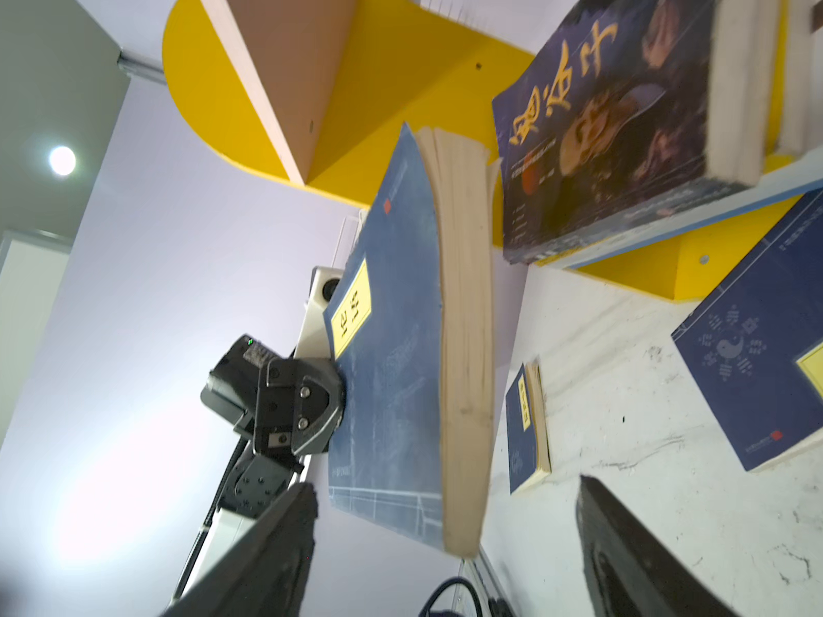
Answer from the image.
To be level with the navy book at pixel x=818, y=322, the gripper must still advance 13.9 cm.
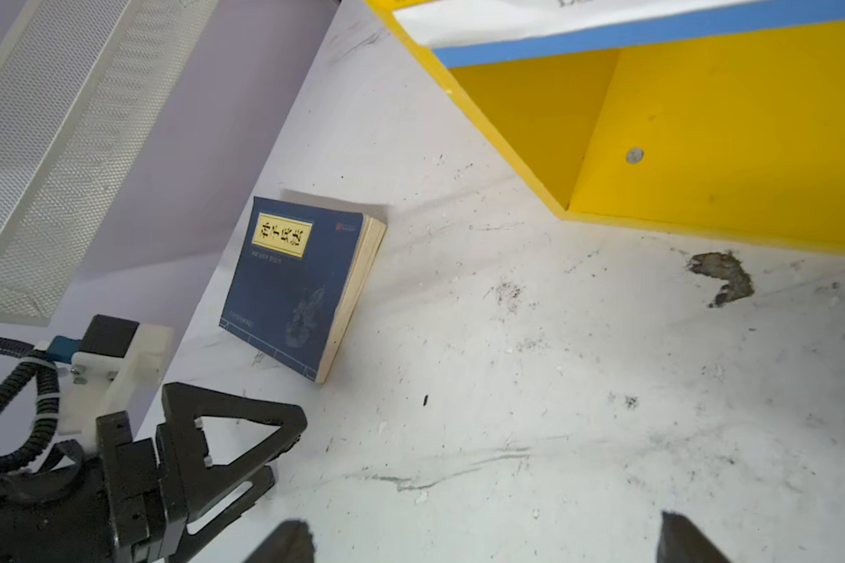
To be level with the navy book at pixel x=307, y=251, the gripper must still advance 32.0 cm.
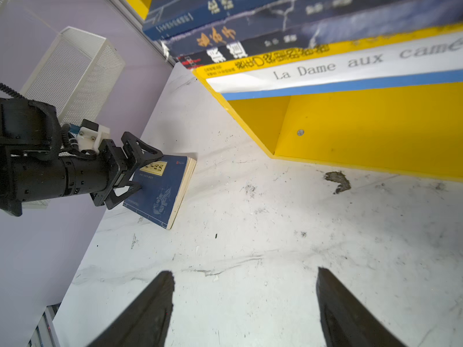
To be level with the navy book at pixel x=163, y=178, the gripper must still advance 28.6 cm.
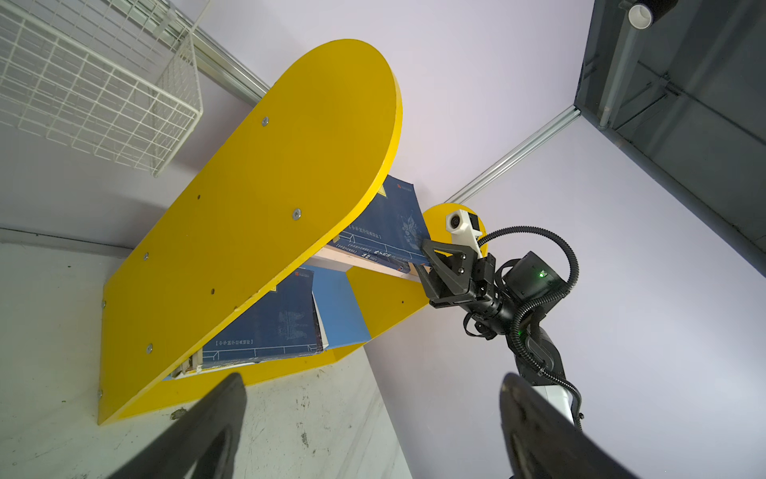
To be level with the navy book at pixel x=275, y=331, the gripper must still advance 23.2 cm.
